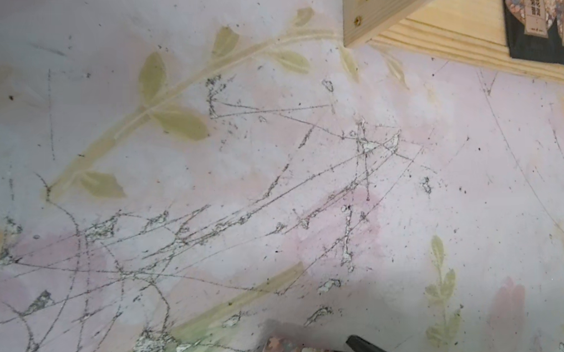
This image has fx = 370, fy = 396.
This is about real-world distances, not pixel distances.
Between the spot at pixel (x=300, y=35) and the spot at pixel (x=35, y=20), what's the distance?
5.4 inches

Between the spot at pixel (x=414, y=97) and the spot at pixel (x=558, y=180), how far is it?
8.3 inches

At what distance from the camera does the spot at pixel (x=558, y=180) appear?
13.8 inches

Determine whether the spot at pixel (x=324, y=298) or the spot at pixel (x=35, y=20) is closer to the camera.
The spot at pixel (x=35, y=20)

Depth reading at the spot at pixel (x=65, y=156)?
8.2 inches

